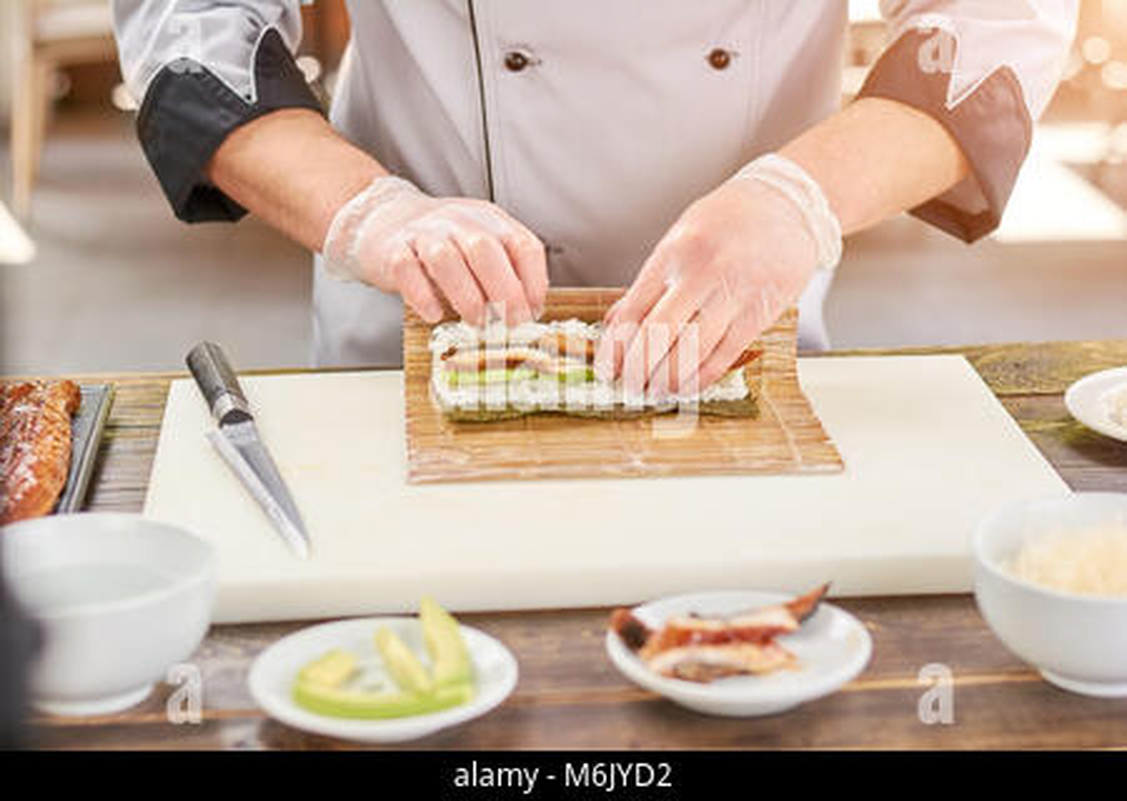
**Work out how far the knife on table located at (246, 444) is from the camera's viewpoint. I need it in metres. Tell me briefly.**
The knife on table located at (246, 444) sits about 1.46m away.

**How far is the folded jacket cuff located at (967, 126) from the knife on table located at (246, 444) in metres? Tell me briefly.**
Estimated: 0.53m.

**Please compute the straight-line distance between the spot at pixel (940, 541) and the white plate with food located at (384, 677). I need it in metres. Tell me briefly.**
Around 0.35m, point to point.

**Which sits further from the lens, the white plate with food located at (384, 677) or the folded jacket cuff located at (967, 126)? Tell me briefly.**
The folded jacket cuff is farther.

**distance camera the bamboo rolling mat located at (614, 439)
I need it in metres. Tell me briefly.**
Approximately 1.47m.

**I need to know if the latex glove located at (710, 289) is closer than 0.77m to the camera. Yes or no?**
No.

**In this picture, how far from the camera is the small white plate located at (364, 647) in metres? Tell me briefly.**
Maybe 1.19m.

**Kindly provide the distance between the bamboo rolling mat located at (614, 439) and the small white plate located at (364, 647). I need it in metres. Tell me briefly.**
Approximately 0.33m.

